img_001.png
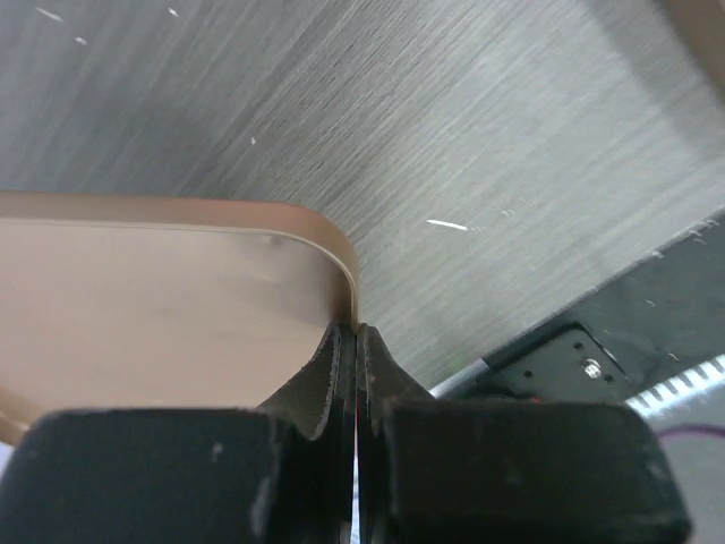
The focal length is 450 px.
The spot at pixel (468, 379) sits 34.1 centimeters from the camera.
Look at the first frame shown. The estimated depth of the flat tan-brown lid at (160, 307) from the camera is 14.4 centimeters.
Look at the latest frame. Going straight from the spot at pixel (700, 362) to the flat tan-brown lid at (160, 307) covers 35.0 centimeters.
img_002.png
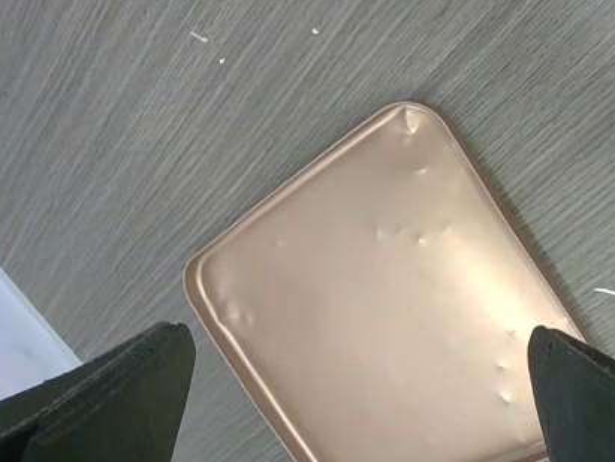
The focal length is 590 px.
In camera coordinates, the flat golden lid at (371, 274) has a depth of 30.2 centimeters.
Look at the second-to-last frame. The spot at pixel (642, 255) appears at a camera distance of 27.3 centimeters.
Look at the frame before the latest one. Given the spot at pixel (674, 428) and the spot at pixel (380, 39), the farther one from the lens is the spot at pixel (674, 428).
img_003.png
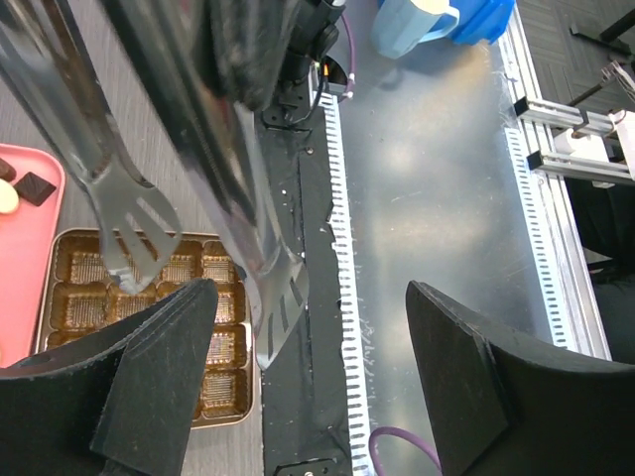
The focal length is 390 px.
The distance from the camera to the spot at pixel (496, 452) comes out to 7.8 centimeters.
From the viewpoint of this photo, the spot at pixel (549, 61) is 239.6 centimeters away.
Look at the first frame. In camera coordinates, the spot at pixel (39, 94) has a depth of 25.2 centimeters.
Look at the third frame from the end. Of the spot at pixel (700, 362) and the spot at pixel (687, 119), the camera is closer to the spot at pixel (687, 119).
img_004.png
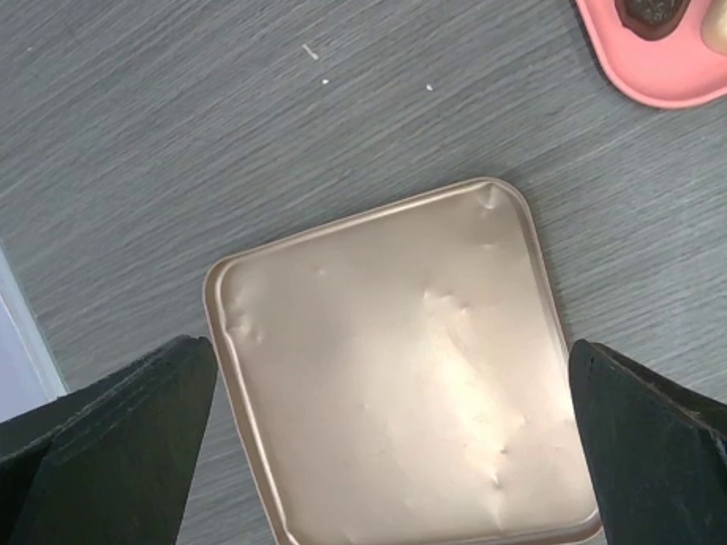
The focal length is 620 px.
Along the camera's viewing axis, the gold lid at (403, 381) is 32.6 centimeters out.
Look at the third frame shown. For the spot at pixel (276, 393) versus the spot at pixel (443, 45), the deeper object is the spot at pixel (443, 45).
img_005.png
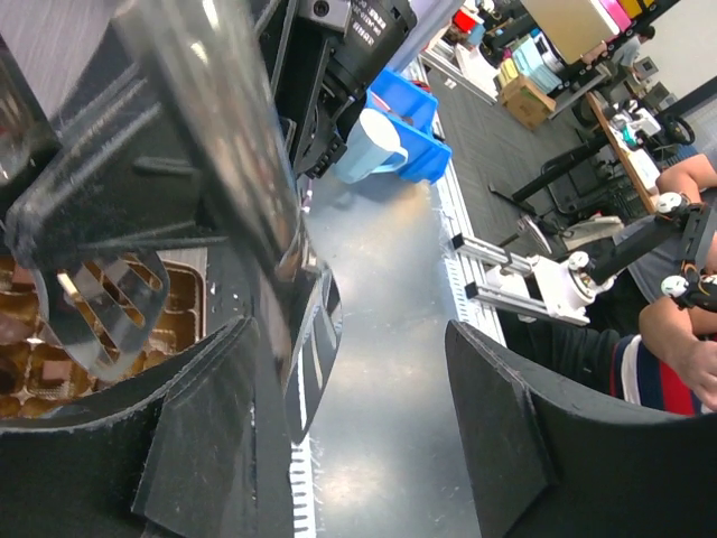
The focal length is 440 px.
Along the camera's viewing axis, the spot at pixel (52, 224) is 9.3 centimeters out.
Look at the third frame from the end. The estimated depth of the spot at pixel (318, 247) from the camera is 50.1 centimeters.
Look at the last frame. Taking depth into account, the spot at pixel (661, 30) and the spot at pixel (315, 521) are 475.5 centimeters apart.
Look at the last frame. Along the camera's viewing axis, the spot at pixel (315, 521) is 46.7 centimeters out.
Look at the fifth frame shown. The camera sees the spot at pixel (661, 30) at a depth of 369.8 centimeters.
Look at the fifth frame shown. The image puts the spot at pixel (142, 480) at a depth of 6.9 centimeters.
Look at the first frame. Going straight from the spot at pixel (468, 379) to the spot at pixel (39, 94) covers 33.5 centimeters.
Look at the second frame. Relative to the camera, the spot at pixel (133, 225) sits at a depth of 37.2 centimeters.
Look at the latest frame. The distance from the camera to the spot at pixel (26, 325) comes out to 37.0 centimeters.
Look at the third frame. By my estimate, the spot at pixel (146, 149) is 45.6 centimeters from the camera.
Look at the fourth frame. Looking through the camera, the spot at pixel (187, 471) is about 13.3 centimeters away.
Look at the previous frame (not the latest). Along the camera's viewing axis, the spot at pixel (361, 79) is 31.6 centimeters out.
